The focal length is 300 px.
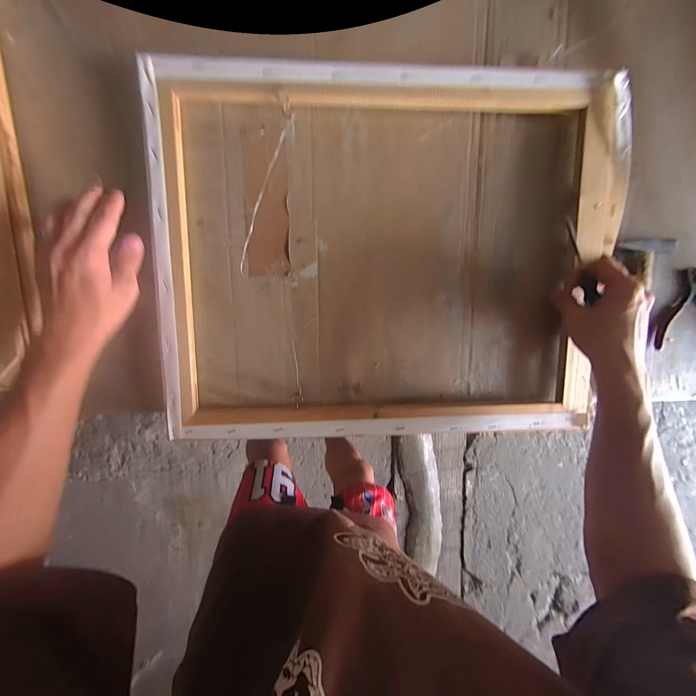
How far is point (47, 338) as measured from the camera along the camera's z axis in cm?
26.7

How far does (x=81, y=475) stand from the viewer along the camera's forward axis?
1.146 m

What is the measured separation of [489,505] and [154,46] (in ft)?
5.343

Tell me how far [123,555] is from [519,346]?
63.50 inches

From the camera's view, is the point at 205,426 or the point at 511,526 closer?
the point at 205,426

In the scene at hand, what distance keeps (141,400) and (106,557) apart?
132.6 cm

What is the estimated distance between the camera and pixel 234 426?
35.6 centimetres

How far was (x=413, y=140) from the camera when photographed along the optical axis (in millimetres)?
351

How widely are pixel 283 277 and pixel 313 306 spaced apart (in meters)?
0.048

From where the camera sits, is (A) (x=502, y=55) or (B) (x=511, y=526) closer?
(A) (x=502, y=55)

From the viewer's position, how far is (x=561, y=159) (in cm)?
35.3

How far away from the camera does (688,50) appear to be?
34.1 cm

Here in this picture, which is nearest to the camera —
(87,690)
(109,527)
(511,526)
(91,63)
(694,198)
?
(87,690)

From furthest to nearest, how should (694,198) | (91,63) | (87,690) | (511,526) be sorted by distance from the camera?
(511,526)
(694,198)
(91,63)
(87,690)

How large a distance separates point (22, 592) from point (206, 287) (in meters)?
0.283

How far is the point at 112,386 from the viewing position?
13.98 inches

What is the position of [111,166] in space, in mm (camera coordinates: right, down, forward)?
(-262, -201, 337)

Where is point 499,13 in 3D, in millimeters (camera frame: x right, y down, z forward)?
(167, -369, 336)

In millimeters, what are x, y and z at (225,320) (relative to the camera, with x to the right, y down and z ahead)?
(-145, -32, 359)

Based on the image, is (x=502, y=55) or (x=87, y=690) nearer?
(x=87, y=690)

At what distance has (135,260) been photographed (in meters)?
0.316

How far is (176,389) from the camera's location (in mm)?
347

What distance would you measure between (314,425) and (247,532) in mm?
226
